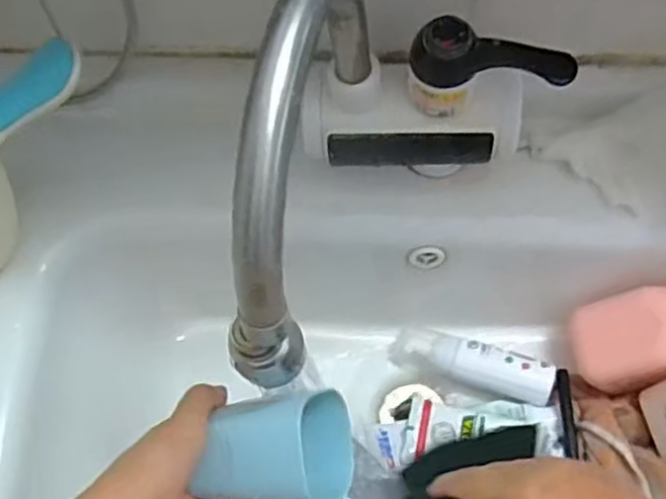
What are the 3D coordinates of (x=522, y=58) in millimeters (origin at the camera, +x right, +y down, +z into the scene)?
(108, -108, 413)

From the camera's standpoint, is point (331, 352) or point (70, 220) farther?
point (331, 352)

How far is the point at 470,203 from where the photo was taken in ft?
1.782

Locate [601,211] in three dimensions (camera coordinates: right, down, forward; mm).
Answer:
(200, -28, 536)

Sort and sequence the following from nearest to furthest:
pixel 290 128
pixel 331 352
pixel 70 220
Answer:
pixel 290 128, pixel 70 220, pixel 331 352

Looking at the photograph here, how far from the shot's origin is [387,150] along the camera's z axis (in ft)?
1.601

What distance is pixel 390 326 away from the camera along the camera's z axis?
0.614 metres

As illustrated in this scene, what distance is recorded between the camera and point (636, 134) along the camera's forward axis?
0.546m

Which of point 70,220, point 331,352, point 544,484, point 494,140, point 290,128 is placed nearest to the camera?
point 290,128

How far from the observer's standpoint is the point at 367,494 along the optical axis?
1.797 ft

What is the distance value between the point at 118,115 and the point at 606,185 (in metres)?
0.374

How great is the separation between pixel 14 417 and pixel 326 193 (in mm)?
273

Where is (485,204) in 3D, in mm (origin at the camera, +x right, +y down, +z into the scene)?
(116, -34, 544)

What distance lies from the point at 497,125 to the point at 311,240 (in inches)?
6.62

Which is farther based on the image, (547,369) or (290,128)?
(547,369)

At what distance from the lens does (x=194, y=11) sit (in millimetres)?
509

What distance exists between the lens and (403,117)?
46.7 cm

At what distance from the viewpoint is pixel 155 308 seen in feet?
1.892

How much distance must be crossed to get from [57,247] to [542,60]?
354 mm

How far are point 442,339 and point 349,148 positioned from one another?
19.4cm

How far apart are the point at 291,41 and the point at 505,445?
12.76 inches

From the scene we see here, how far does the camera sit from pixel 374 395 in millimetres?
602

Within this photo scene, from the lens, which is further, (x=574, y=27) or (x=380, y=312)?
(x=380, y=312)
